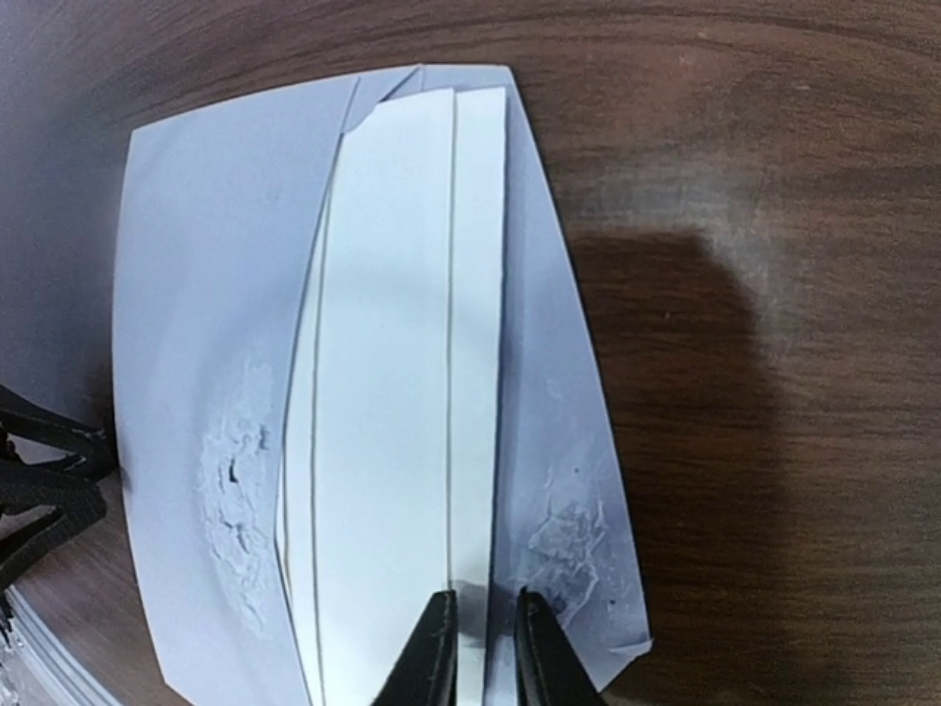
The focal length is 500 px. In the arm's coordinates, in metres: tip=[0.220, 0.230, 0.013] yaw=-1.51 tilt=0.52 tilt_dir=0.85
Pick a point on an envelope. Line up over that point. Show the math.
Envelope: at (227, 180)
Spot straight below the gripper: (489, 612)
Gap right in the picture ≈ -0.070 m
Gap up in the picture ≈ 0.099 m
Picture right, in the arm's axes = (cos(yaw), sin(yaw)) = (cos(-1.51), sin(-1.51)) = (0.061, -0.998)
Picture up, in the arm's axes = (-sin(yaw), cos(yaw)) = (0.998, 0.061)
Move = gap right · picture right + gap up · picture up = -0.070 · (0.061, -0.998) + 0.099 · (0.998, 0.061) = (0.095, 0.076) m
New position = tip + move = (0.220, 0.230) + (0.095, 0.076) = (0.315, 0.306) m
Distance to move = √(0.095² + 0.076²) = 0.122 m
Lined up before the move (within 0.02 m)? 0.122 ≥ 0.02, so no
